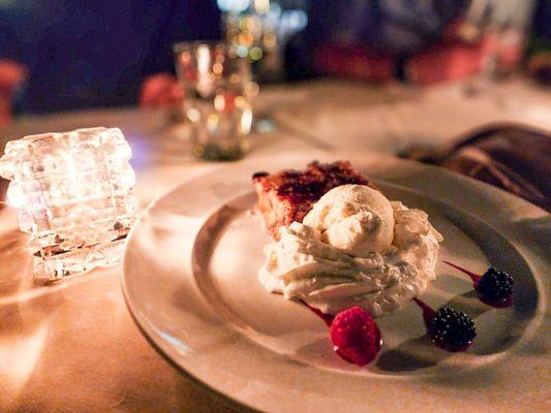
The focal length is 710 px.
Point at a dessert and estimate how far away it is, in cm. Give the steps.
Pixel: (359, 257)
Edges: (253, 181), (475, 331)
Size in the image = sqrt((475 - 253)^2 + (331 - 181)^2) = 268 px
Actual size ≈ 12.7 cm
Distance from the camera = focal length * actual size / size in the image = 710 * 12.7 / 268 = 33.6 cm
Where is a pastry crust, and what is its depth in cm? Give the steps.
Pixel: (299, 191)
Edges: (256, 209), (353, 168)
Size in the image = sqrt((353 - 256)^2 + (209 - 168)^2) = 105 px
Actual size ≈ 5.7 cm
Distance from the camera = focal length * actual size / size in the image = 710 * 5.7 / 105 = 38.5 cm
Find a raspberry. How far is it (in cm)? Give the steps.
Pixel: (356, 336)
Edges: (344, 310), (367, 362)
Size in the image = sqrt((367 - 344)^2 + (362 - 310)^2) = 57 px
Actual size ≈ 2.4 cm
Distance from the camera = focal length * actual size / size in the image = 710 * 2.4 / 57 = 29.9 cm
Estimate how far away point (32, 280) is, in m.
0.347
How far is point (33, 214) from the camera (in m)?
0.342
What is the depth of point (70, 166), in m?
0.351
